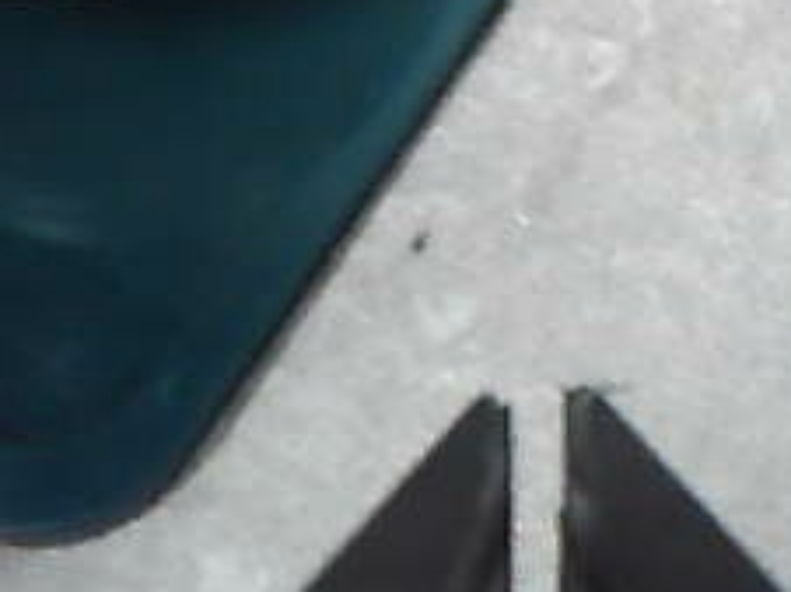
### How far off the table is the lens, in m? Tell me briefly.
It's 0.244 m up.

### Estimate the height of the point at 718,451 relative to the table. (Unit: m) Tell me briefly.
It's 0.000 m up.

